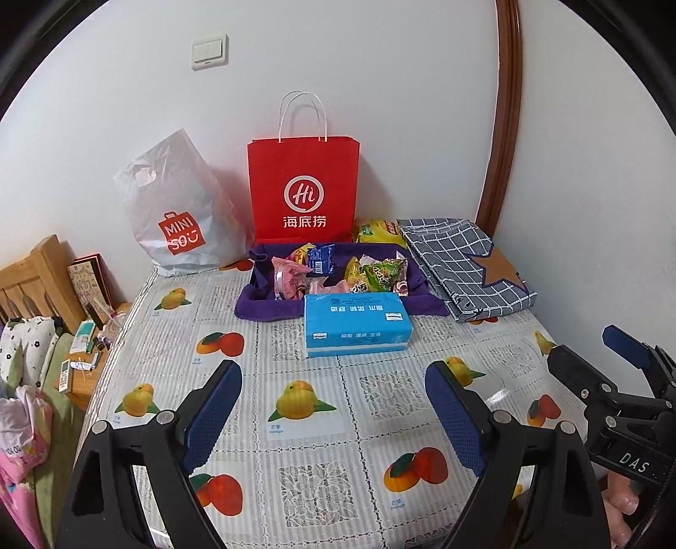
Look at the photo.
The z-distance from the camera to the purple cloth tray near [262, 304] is 420 millimetres.
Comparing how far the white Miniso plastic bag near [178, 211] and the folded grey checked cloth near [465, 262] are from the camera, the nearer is the white Miniso plastic bag.
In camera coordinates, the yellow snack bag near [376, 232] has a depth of 630 millimetres.
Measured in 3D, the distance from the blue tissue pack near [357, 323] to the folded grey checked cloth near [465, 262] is 378 millimetres.
